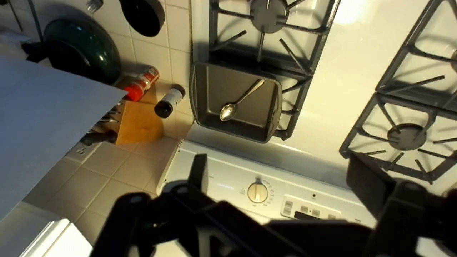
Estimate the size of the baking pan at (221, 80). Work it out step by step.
Physical size ≈ 24.9 cm
Edges: (190, 89), (280, 111)
Size in the image = √((280 − 190)² + (111 − 89)²) = 93 px
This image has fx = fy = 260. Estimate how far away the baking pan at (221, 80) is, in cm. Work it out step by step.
Distance = focal length × physical size / size in the image = 260 × 24.9 / 93 = 69.6 cm
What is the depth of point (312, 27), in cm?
55.9
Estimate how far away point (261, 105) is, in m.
0.709
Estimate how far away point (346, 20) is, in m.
0.526
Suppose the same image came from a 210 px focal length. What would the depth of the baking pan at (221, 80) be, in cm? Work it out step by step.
Distance = focal length × physical size / size in the image = 210 × 24.9 / 93 = 56.2 cm
